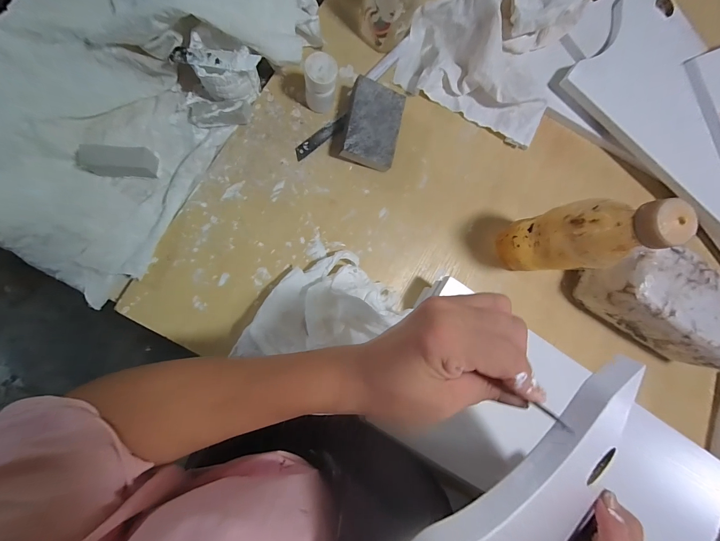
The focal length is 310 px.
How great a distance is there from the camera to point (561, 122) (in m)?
0.466

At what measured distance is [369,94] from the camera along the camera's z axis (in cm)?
38.8

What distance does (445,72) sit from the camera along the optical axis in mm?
416

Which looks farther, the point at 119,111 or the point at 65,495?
the point at 119,111

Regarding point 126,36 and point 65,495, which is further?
point 126,36

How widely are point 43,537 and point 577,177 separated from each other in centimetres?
64.3

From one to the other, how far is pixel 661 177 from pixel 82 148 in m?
0.757

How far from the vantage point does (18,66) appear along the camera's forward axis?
0.362 m

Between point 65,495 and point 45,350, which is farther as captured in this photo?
point 45,350

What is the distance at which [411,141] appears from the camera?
1.416ft

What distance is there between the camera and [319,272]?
1.249 ft

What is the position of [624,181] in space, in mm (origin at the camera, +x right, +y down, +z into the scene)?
(404, -136, 472)

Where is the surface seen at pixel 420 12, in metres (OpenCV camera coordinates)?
(0.086, -0.367, 0.440)

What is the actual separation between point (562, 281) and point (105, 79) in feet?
2.199

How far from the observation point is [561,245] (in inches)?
12.69

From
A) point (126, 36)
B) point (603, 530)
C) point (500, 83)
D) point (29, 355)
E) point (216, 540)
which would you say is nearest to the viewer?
point (216, 540)

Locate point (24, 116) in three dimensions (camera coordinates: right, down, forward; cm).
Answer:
(-38.2, -17.6, 35.3)

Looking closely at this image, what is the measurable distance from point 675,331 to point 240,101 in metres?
0.609

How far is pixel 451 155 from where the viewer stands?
1.456 feet

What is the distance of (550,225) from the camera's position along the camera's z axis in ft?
1.105

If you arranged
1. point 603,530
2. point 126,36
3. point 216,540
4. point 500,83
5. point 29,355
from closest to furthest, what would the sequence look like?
point 216,540 < point 603,530 < point 126,36 < point 500,83 < point 29,355

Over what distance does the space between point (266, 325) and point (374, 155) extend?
0.807 feet

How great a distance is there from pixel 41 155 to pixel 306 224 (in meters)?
0.311
